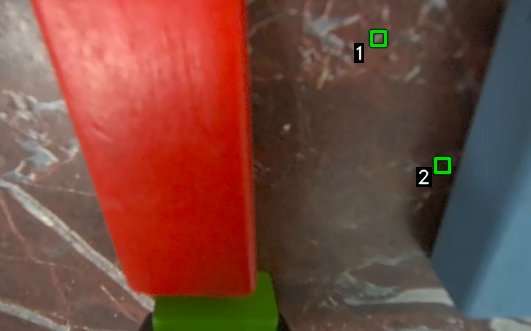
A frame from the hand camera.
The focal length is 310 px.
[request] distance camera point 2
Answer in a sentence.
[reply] It's 7.5 cm away.
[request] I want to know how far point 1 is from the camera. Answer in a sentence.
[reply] It's 6.0 cm away.
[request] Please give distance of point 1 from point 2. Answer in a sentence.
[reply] It comes to 3.2 cm.
